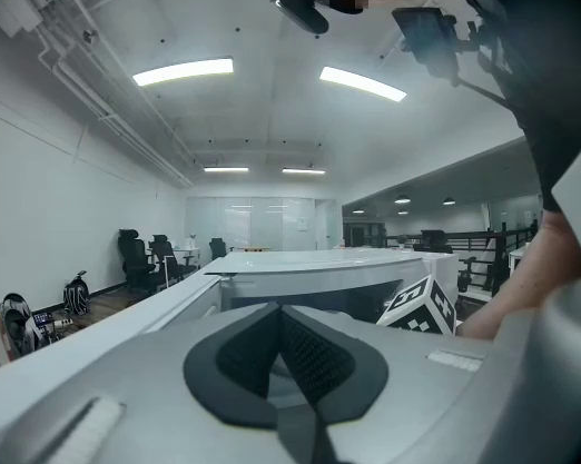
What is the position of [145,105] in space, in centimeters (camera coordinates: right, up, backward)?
(-300.0, 264.1, -221.4)

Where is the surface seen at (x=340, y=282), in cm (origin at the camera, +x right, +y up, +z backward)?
(7.4, -7.5, -24.4)

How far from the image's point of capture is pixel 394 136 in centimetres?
327.4

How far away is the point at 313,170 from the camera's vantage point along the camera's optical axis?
4.93 meters

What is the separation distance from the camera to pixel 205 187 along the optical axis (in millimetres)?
5438

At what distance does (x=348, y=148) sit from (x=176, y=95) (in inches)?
191.57

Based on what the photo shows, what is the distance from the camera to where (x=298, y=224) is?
5.95 m

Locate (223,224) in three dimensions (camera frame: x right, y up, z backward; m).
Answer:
(-2.320, 0.258, -5.511)

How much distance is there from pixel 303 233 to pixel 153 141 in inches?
211.27

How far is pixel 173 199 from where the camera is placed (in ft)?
15.22

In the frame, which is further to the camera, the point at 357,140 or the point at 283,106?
the point at 357,140

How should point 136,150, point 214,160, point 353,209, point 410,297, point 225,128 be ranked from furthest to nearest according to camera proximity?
1. point 353,209
2. point 214,160
3. point 225,128
4. point 136,150
5. point 410,297

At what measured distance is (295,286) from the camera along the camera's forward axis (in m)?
0.23

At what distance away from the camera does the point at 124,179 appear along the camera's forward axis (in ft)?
8.06

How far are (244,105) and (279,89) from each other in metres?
0.88

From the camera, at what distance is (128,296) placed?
209.6cm

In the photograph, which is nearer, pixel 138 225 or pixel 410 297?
pixel 410 297

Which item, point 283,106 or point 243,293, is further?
point 283,106

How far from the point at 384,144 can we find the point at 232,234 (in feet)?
17.38

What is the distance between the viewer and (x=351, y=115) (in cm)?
340.6

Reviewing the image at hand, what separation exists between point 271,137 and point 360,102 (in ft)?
8.35

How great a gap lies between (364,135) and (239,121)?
3.36 metres

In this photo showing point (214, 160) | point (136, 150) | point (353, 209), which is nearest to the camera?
point (136, 150)
